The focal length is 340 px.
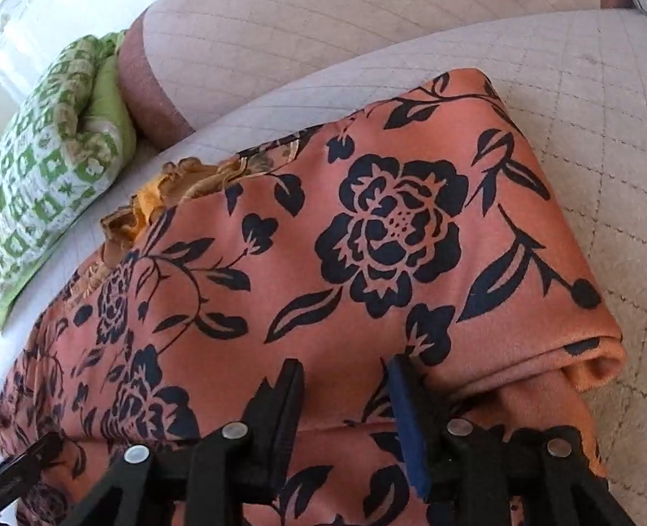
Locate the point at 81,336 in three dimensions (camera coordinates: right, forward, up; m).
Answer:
(-0.202, 0.220, -0.058)

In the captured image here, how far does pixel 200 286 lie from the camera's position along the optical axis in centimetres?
16.8

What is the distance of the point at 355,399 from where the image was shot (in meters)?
0.116

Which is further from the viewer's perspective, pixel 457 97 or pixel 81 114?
pixel 81 114

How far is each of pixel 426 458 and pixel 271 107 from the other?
0.328 metres

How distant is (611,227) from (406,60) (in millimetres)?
233

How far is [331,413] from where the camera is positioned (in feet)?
0.383

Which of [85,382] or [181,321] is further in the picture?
[85,382]

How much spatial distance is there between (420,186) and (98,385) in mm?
225

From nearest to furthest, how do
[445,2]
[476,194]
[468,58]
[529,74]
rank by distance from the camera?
[476,194] < [529,74] < [468,58] < [445,2]

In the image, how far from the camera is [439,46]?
0.832 ft

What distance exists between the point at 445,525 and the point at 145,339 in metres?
0.161

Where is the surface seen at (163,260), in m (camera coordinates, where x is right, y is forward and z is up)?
(-0.095, 0.184, 0.002)

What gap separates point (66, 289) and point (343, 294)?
1.060ft

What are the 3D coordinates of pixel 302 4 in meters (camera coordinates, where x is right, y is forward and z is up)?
(-0.030, 0.308, 0.306)

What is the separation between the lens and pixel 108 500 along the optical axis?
1.90 inches

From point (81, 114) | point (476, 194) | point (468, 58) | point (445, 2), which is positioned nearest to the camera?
point (476, 194)

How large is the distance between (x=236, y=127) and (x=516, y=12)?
0.346 m

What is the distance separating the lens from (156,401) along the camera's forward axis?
0.134m

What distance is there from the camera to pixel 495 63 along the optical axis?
201mm

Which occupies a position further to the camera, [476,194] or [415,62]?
[415,62]

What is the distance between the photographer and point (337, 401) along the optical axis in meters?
0.118

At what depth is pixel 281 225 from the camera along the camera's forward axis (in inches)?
6.86
